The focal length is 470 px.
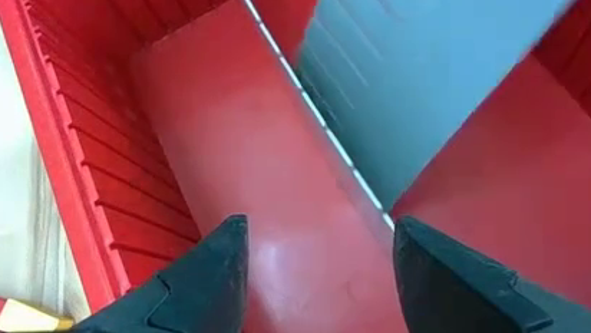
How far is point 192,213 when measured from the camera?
489 millimetres

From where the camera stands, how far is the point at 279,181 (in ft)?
1.59

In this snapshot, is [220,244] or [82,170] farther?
[82,170]

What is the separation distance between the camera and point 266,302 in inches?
17.69

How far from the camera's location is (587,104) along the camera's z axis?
1.458ft

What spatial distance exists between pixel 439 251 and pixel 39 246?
1.715 ft

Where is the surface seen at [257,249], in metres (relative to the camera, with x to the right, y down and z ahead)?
(-0.038, 0.082, 0.468)

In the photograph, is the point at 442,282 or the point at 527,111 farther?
the point at 527,111

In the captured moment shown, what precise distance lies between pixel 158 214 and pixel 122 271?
4.38 inches

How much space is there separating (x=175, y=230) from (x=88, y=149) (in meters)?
0.12

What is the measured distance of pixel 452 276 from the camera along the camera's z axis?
7.6 cm

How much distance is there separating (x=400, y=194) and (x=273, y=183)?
0.14 m

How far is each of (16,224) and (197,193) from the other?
212 millimetres

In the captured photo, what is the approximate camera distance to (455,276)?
0.08 m

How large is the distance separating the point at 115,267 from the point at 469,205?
0.32 metres

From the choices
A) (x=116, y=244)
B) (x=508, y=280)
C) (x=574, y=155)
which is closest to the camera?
(x=508, y=280)

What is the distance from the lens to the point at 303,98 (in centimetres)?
51.1

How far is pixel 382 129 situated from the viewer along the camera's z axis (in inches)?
15.86

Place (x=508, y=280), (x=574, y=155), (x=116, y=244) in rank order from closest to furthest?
(x=508, y=280) → (x=116, y=244) → (x=574, y=155)

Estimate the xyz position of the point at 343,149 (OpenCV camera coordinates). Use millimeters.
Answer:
(50, -17, 489)

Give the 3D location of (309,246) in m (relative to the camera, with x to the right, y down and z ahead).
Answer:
(0.013, 0.078, 0.462)

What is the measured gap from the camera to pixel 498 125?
0.47m
